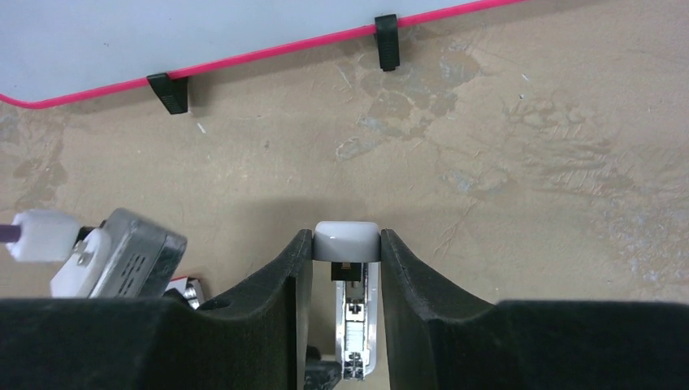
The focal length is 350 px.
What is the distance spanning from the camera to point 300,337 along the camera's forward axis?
9.0 centimetres

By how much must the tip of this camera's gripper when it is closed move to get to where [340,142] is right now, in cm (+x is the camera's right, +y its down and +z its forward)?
(-0.6, -5.7, 10.4)

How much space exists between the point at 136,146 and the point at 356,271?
0.714 feet

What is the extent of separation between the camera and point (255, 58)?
0.748 ft

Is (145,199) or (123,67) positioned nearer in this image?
(123,67)

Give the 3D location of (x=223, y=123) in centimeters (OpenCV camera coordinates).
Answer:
(-9.5, -5.7, 26.3)

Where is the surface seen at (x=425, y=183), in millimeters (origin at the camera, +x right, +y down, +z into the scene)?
(52, -12, 249)

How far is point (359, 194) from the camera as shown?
255 mm

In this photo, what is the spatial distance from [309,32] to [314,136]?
0.07 m

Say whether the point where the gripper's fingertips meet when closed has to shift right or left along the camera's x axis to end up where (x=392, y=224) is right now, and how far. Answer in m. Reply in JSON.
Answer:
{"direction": "right", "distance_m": 0.031}

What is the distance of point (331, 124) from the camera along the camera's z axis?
0.25 meters

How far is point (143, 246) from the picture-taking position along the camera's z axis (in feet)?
0.46

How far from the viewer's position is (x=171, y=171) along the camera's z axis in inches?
10.62

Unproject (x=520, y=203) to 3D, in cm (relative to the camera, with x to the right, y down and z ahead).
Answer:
(11.7, 0.2, 24.3)

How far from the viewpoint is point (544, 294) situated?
245mm

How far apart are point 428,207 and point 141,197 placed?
0.22 m

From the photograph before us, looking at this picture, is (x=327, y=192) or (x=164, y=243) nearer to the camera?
(x=164, y=243)

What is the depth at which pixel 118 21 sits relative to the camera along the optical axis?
20.5cm

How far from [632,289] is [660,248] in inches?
1.31

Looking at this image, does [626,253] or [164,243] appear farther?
[626,253]

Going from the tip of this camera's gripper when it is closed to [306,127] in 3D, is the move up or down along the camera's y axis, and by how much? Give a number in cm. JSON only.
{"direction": "up", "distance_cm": 6.8}

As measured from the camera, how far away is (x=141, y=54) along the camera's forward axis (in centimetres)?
22.2

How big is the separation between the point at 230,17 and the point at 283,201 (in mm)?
124

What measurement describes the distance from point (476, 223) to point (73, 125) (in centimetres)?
31.9

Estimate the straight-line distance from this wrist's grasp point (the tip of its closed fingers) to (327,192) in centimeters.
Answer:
11.1
